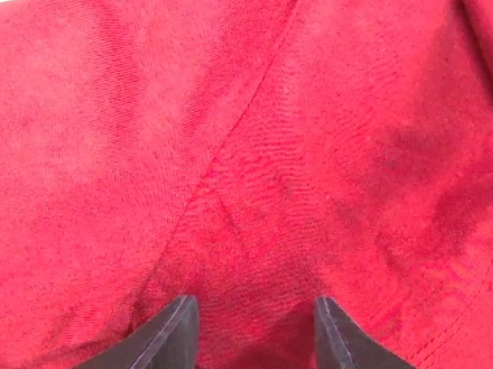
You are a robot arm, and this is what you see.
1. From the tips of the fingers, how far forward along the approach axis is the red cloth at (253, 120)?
~43 millimetres
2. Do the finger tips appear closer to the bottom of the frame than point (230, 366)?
no
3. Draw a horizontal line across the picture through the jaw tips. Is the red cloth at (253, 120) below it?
no
